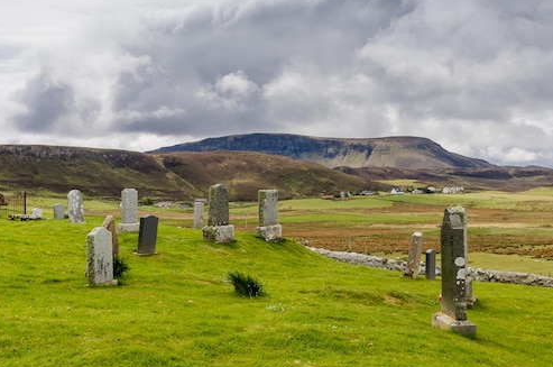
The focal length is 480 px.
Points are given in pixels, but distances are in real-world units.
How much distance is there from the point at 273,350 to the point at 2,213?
153 feet

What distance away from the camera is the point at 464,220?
649 inches

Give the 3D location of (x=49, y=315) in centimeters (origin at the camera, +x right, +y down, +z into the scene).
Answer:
(-647, 379, 1412)

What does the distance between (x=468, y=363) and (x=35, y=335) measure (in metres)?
11.0

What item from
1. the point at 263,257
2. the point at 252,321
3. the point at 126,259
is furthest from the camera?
the point at 263,257

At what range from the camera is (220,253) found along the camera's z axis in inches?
1111

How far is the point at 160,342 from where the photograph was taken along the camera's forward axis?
12.2 meters

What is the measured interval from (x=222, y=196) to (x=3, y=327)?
18.0 m

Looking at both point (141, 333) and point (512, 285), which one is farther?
point (512, 285)

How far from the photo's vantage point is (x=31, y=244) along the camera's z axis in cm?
2479

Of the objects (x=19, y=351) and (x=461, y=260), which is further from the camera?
(x=461, y=260)

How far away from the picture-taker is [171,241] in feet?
96.5

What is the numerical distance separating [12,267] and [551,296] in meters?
26.1

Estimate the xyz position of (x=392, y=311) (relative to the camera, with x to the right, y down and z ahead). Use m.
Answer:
(4.37, 4.83, 18.20)

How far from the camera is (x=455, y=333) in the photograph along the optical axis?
15.3 meters

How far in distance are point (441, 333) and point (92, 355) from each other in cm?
1000

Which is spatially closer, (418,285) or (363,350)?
(363,350)

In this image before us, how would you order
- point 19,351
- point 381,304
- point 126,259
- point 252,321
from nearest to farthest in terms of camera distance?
1. point 19,351
2. point 252,321
3. point 381,304
4. point 126,259

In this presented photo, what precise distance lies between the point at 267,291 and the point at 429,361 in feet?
30.5

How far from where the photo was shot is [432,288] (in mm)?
25633

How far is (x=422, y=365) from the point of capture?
11530mm

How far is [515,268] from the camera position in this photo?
142ft

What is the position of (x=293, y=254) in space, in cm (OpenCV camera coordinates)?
(116, 482, 3294)
